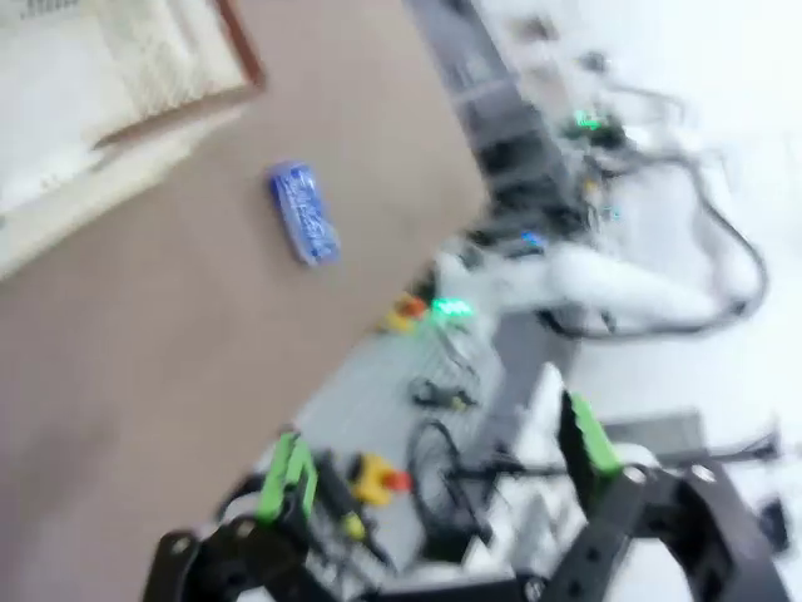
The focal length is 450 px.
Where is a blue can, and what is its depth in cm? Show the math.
Pixel: (291, 181)
Opposite edges: (284, 163), (324, 263)
Span in pixels = √((324 - 284)² + (263 - 163)²) = 108 px
Actual span ≈ 14.1 cm
Depth = focal length × actual span / span in pixels = 450 × 14.1 / 108 = 58.8 cm
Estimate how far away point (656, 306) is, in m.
0.80
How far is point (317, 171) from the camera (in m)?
0.64
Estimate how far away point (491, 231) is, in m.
3.05
